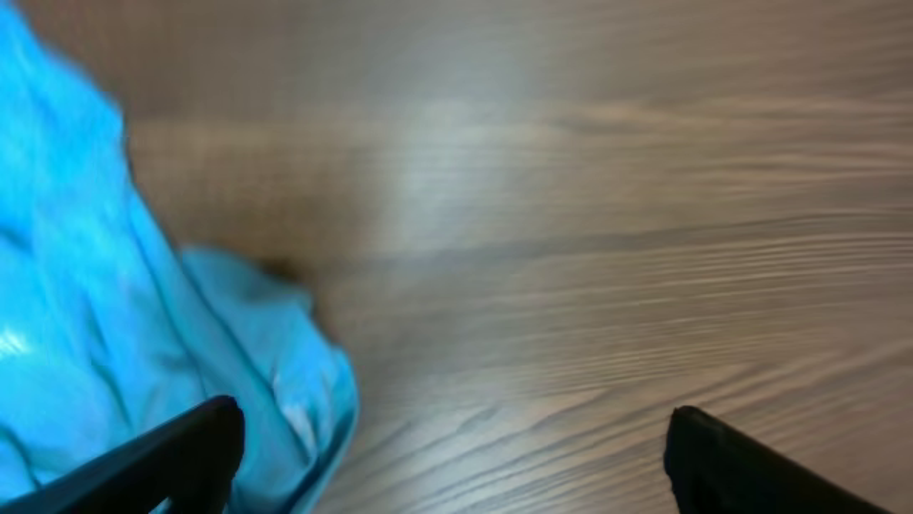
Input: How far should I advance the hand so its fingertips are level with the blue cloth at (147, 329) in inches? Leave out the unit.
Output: 4.4
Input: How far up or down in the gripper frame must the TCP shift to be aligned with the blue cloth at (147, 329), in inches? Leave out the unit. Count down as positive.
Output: 2.2
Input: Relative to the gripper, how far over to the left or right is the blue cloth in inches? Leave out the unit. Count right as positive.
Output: -5.8
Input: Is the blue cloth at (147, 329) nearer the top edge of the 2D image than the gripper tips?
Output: yes
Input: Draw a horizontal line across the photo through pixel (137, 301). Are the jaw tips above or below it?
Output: below
